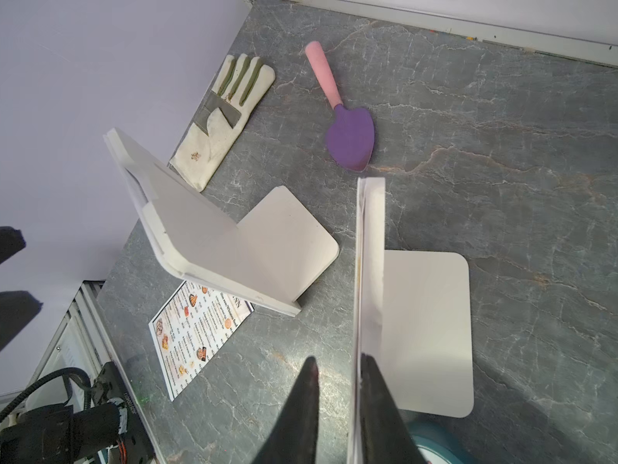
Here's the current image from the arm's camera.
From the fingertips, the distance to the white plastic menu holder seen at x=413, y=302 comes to 21.5 cm.
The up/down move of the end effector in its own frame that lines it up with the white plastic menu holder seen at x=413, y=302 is 11.3 cm down.
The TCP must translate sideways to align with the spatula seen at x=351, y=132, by 1.8 cm right.
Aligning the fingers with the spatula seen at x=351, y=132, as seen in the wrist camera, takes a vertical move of 3.4 cm up.
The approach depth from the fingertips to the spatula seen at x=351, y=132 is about 31.7 cm.
